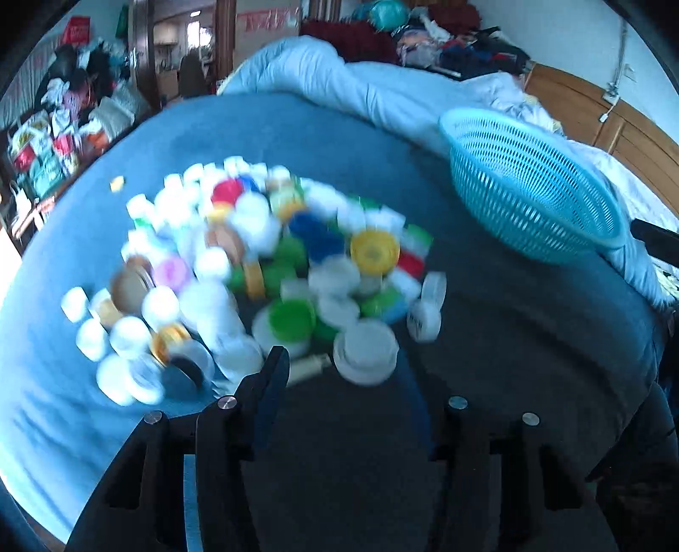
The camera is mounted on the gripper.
Q1. Looking at this photo, what's the depth of the spot at pixel x=163, y=408, in inches? Roughly is fine.
A1. 5 inches

Q2. Checking: how far is the caps at x=263, y=271 from the spot at pixel x=361, y=487, in inches? Roughly is fine.
A2. 6 inches

Q3. Point to a white cap, then give the depth in inches.
A3. x=366, y=355, 6 inches

